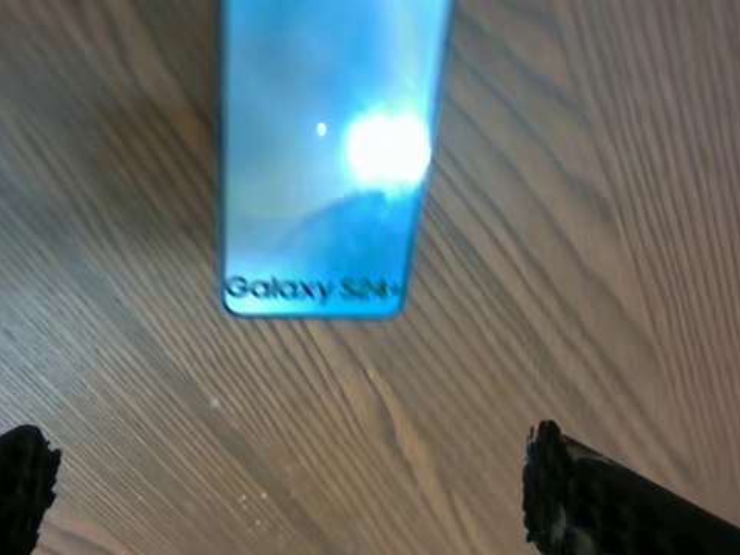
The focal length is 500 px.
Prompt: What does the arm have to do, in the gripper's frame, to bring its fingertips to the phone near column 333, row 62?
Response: Right: 1.3cm, then up: 6.4cm, then forward: 11.1cm.

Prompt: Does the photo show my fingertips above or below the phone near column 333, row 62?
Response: Below.

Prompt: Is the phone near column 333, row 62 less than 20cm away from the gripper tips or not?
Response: Yes.

